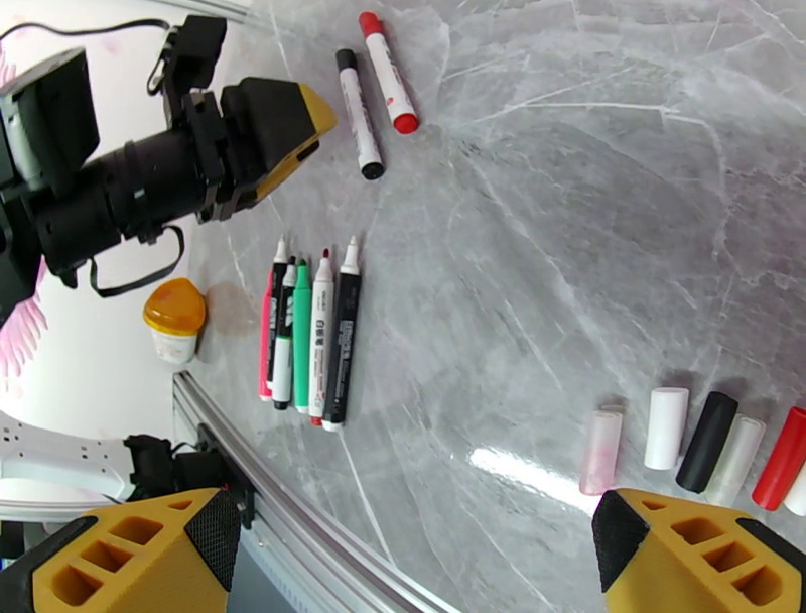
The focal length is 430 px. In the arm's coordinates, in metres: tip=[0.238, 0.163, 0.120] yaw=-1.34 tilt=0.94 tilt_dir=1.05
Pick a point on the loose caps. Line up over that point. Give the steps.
Loose caps: pixel (705, 443)
Where the gripper would land: (593, 442)
Offset right in the picture ≈ 0.050 m
Offset up in the picture ≈ 0.000 m
Picture right, in the arm's axes = (cos(yaw), sin(yaw)) = (cos(-1.34), sin(-1.34)) = (0.229, -0.973)
Picture up, in the arm's axes = (-sin(yaw), cos(yaw)) = (0.973, 0.229)
Move = offset right * picture right + offset up * picture up = 0.050 * (0.229, -0.973) + 0.000 * (0.973, 0.229) = (0.011, -0.049) m
Goal = tip + move = (0.238, 0.163) + (0.011, -0.049) = (0.249, 0.114) m
Distance to move = sqrt(0.011^2 + (-0.049)^2) = 0.050 m
Lined up before the move (within 0.02 m)? 0.050 >= 0.02, so no
